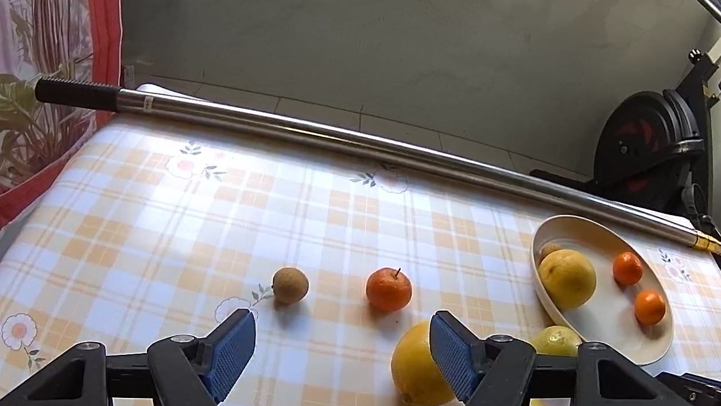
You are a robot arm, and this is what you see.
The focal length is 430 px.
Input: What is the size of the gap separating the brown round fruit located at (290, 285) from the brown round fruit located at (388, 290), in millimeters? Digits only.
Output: 46
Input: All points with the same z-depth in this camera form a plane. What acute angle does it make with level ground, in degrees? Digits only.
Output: 50
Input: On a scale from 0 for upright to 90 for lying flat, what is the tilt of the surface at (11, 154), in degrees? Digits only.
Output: 3
